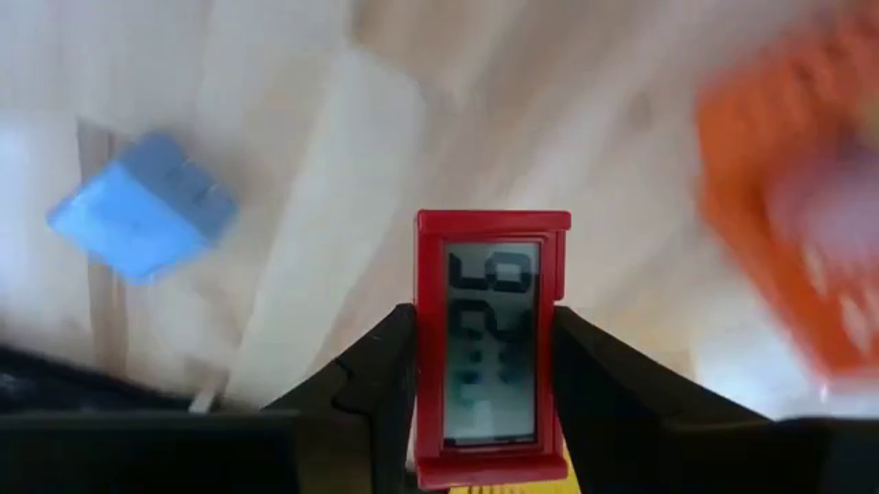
the small red rectangular timer at (491, 342) z-depth (m):
0.099
